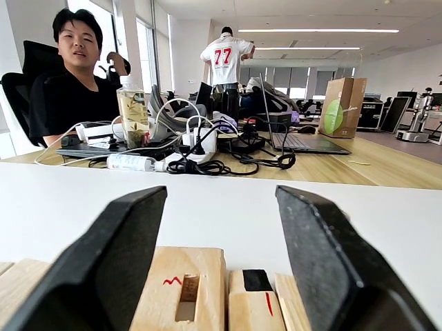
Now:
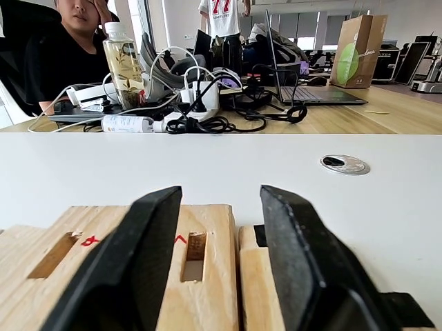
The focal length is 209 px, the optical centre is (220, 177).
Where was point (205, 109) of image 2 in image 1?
[204, 152]
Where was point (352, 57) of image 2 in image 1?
[337, 111]
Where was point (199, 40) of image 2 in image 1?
[202, 91]
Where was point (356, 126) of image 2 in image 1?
[339, 175]
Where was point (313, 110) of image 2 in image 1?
[302, 157]
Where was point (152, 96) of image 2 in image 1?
[155, 137]
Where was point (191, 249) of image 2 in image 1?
[185, 290]
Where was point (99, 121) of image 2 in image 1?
[104, 158]
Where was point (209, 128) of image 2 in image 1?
[206, 170]
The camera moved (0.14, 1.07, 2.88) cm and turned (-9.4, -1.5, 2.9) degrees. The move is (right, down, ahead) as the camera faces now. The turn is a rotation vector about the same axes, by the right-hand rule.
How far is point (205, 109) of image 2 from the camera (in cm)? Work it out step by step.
In image 1: (204, 152)
Lens distortion: small
Without the rotation = (204, 152) rotated by (9.4, 1.5, -2.9) degrees = (207, 117)
Disparity in y = 117 - 109 = 8 px, too small to triangulate
Depth by eye ≈ 50.5 cm
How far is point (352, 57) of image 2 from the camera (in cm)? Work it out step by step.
In image 1: (337, 111)
Lens distortion: small
Without the rotation = (337, 111) rotated by (9.4, 1.5, -2.9) degrees = (348, 63)
Disparity in y = 63 - 57 = 6 px, too small to triangulate
Depth by eye ≈ 89.4 cm
